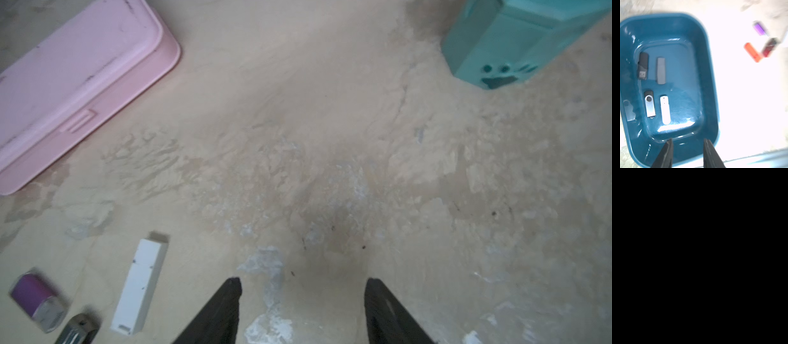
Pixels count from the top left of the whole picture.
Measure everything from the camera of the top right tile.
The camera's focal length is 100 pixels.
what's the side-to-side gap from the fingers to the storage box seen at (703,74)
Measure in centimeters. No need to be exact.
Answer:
3 centimeters to the right
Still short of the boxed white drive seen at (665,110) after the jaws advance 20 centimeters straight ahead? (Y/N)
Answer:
N
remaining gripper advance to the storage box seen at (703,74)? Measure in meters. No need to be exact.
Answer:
roughly 0.15 meters
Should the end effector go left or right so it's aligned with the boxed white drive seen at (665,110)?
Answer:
left
